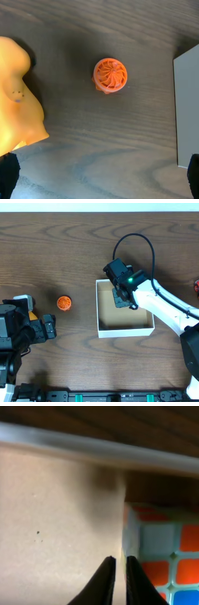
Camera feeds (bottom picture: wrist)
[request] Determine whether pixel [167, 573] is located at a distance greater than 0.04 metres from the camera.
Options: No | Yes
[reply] Yes
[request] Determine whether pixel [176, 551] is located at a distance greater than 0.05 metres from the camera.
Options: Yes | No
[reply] Yes
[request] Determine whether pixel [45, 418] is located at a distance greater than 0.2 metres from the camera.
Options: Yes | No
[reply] No
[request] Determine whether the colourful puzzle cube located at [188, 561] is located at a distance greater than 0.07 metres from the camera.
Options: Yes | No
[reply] Yes
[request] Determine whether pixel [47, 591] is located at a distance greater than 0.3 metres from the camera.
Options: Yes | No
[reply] No
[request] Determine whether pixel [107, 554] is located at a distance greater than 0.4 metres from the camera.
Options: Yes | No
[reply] No
